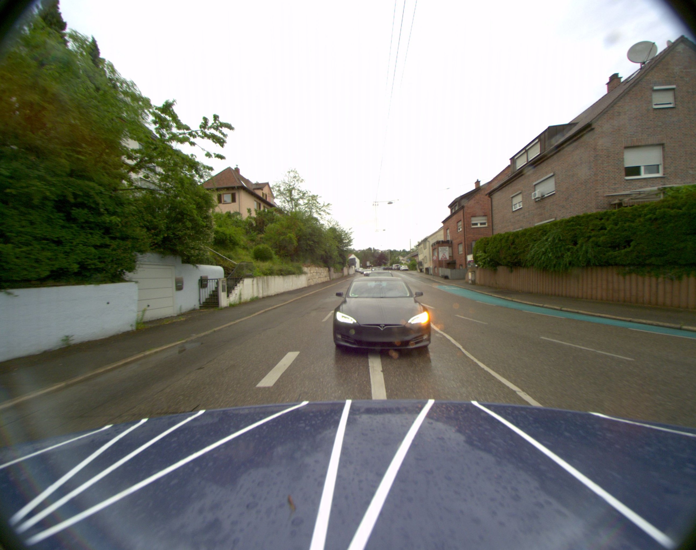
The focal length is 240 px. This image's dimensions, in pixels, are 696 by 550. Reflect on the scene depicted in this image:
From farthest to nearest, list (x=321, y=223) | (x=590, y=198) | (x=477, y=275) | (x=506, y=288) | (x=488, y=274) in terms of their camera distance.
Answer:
(x=321, y=223), (x=477, y=275), (x=488, y=274), (x=506, y=288), (x=590, y=198)

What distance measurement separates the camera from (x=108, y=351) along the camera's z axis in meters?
5.87

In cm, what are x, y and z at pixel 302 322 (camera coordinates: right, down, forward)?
(-166, 159, 858)

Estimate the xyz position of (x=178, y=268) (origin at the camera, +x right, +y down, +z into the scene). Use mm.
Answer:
(-7510, -381, 10730)

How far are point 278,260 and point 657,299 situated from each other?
21.5 m

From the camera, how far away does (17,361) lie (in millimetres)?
4957

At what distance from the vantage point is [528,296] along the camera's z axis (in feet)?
45.0

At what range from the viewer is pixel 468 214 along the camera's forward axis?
28681mm

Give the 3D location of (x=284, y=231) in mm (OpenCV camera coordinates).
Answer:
(-5942, -4194, 22298)

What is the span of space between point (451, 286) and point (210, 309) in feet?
63.1

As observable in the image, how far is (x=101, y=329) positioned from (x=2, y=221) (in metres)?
3.15

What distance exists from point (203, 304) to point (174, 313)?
1.88 m

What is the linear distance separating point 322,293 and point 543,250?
14.4m

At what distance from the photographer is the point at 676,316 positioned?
8.51m

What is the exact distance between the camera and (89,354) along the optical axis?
18.5 ft

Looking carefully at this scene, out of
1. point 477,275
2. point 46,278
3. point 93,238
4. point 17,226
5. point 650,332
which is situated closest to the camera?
point 17,226

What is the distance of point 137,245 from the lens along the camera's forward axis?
7.20 m

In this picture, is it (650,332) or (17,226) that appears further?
(650,332)

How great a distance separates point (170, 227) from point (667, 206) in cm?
1828

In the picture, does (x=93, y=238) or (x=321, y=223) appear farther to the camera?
(x=321, y=223)

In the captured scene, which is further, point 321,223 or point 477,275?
point 321,223

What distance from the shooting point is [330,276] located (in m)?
38.4

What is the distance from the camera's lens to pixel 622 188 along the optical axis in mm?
12412
